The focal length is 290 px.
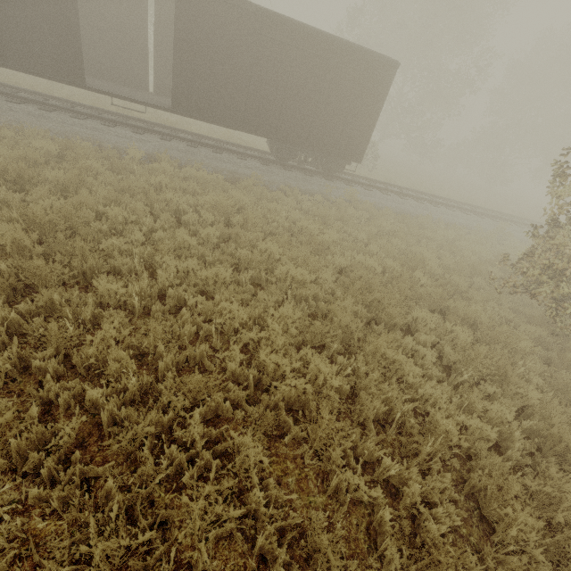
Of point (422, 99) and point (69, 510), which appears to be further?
point (422, 99)

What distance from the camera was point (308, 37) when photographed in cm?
987

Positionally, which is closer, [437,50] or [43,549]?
[43,549]

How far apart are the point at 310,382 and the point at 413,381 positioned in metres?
1.68

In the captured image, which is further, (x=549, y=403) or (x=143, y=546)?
(x=549, y=403)

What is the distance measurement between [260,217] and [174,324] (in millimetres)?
4770

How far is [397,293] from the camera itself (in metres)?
6.27

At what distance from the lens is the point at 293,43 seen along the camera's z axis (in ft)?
32.5

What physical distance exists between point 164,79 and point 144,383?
14.2 metres

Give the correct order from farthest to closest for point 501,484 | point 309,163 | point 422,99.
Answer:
point 422,99 → point 309,163 → point 501,484

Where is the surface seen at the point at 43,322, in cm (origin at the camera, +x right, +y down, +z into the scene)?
(-323, 49, 380)

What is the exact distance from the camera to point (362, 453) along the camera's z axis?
3627 mm

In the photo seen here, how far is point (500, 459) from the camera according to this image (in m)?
3.62

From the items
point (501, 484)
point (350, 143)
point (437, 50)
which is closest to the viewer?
point (501, 484)

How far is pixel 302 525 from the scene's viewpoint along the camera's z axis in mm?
2975

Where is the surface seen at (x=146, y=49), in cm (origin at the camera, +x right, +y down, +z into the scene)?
(-581, -989, 1196)

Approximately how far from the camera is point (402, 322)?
19.7 feet

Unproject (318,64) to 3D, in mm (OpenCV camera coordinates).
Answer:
(1215, -8018, 10367)

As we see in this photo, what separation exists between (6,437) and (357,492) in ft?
11.7

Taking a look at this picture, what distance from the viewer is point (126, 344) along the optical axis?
12.5 feet

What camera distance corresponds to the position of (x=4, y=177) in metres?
6.33

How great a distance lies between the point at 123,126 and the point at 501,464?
48.7 ft
